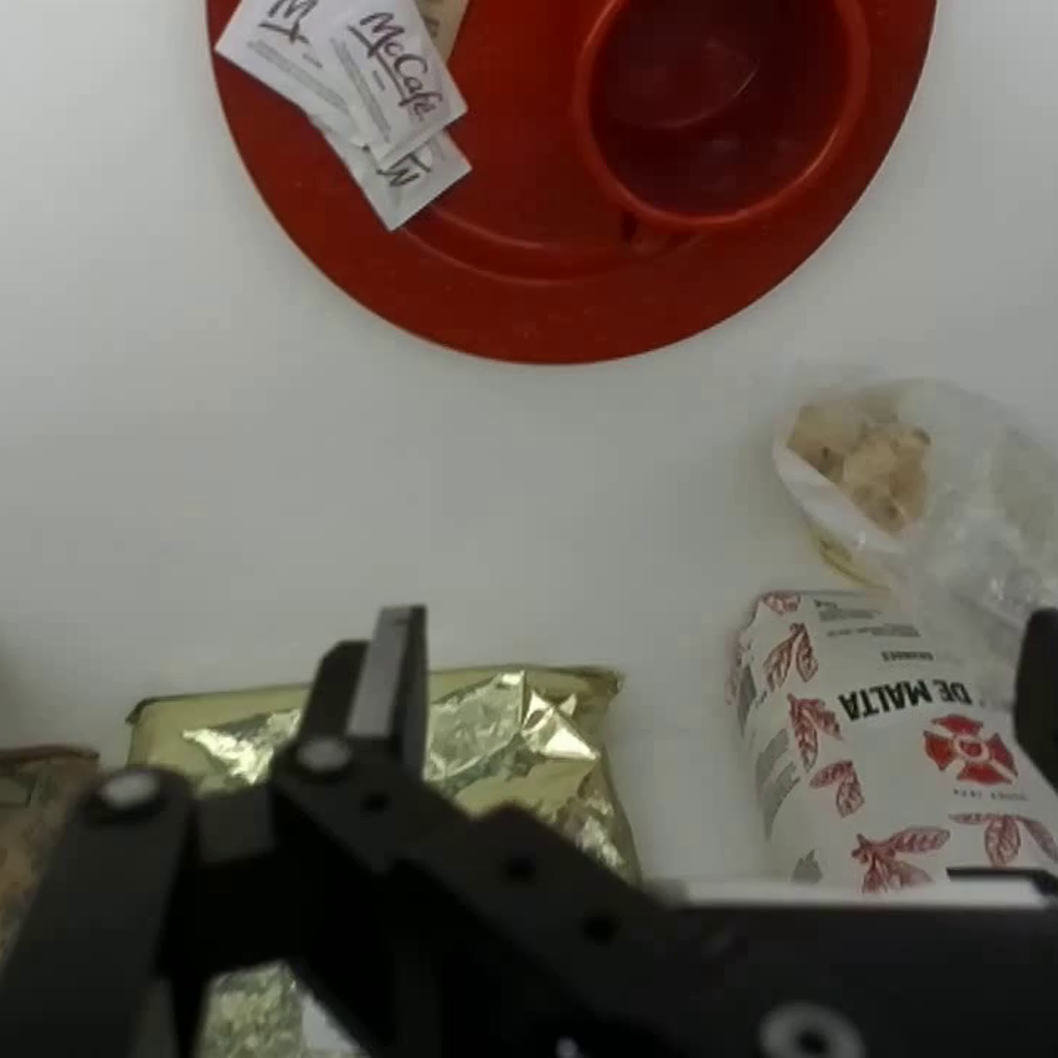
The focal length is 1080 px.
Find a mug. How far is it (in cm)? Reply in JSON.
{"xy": [719, 83], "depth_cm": 41.9}
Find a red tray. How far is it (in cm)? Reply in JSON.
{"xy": [522, 276], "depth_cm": 45.8}
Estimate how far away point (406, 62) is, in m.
0.404
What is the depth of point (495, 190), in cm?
44.2
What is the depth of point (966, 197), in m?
0.451
